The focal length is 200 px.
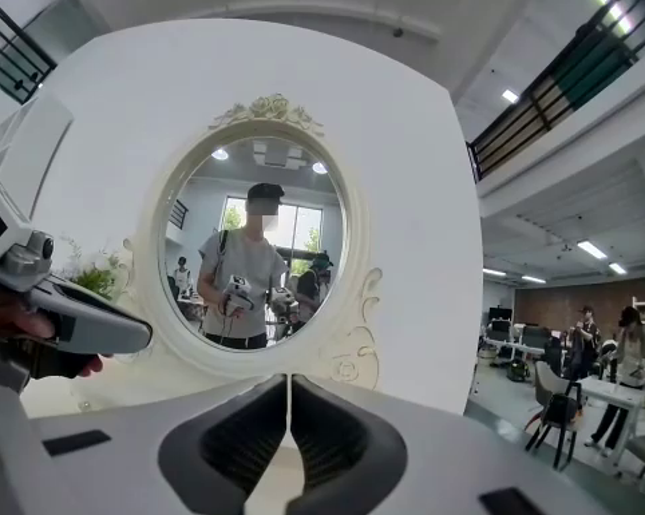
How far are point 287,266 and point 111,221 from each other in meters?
0.469

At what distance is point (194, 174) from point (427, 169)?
63.8 cm

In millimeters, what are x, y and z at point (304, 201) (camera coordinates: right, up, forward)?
(-42, 138, 486)

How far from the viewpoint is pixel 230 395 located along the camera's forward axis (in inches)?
2.79

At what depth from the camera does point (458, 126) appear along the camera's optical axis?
0.657 metres

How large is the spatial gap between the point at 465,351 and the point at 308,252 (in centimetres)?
51.5

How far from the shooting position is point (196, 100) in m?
0.437

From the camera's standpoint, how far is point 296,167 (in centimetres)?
49.1

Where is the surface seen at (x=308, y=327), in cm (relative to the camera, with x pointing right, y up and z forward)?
(-2.8, -14.7, 40.9)

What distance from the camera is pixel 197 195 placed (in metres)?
0.434

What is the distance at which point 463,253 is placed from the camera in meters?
0.530

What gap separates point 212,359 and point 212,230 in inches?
11.54

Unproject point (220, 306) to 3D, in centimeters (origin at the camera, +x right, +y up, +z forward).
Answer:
(-22.7, -10.9, 40.2)

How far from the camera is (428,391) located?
0.433 meters

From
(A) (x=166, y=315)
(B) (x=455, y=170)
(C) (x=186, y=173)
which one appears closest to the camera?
(A) (x=166, y=315)

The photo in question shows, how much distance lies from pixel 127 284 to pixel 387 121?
82.6cm

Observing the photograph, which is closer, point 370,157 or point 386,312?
point 386,312

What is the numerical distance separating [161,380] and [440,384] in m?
0.697

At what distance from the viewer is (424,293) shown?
46.9 centimetres

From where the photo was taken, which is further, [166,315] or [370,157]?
[370,157]

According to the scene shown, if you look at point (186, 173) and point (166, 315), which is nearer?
point (166, 315)

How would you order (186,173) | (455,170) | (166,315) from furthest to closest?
(455,170) > (186,173) > (166,315)

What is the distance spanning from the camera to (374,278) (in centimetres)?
43.4
